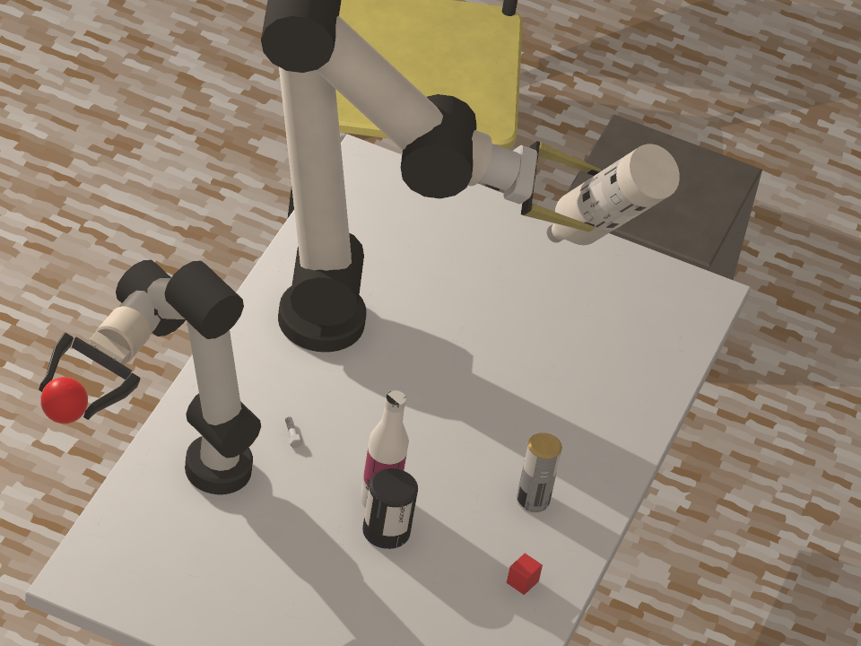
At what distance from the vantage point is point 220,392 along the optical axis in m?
4.66

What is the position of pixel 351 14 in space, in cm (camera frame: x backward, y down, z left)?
(-628.1, -61.8, 15.9)

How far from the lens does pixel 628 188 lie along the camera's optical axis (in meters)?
4.75

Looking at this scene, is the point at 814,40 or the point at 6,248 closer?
the point at 6,248

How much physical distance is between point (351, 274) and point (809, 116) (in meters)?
2.21

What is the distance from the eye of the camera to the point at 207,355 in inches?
180.70

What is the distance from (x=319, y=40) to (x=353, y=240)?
514mm

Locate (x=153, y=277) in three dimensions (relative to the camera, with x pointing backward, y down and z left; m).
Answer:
(-4.615, -0.067, 0.408)

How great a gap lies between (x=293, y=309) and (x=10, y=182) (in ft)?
5.37

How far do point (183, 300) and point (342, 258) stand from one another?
517mm

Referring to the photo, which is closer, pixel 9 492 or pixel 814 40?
pixel 9 492

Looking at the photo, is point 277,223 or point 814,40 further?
point 814,40

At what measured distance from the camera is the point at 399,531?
475.9 cm

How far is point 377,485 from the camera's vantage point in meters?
4.73

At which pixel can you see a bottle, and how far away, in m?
[387, 441], 4.729 m

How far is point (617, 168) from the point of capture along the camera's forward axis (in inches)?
187.71

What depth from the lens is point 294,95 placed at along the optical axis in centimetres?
471.8

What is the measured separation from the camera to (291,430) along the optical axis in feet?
16.13
